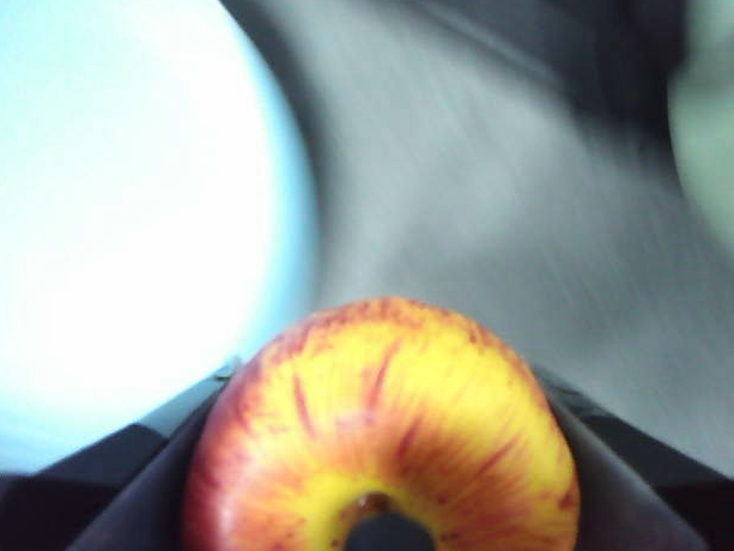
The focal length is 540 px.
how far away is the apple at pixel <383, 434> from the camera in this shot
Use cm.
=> 7.9 cm.
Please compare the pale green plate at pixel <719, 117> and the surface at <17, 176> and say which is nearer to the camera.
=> The pale green plate at pixel <719, 117>.
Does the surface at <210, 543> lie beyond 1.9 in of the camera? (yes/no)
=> Yes.
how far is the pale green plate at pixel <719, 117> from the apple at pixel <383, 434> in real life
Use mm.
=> 154 mm.
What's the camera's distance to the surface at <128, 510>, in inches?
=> 3.2 in.
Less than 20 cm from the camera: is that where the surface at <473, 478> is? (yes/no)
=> Yes.
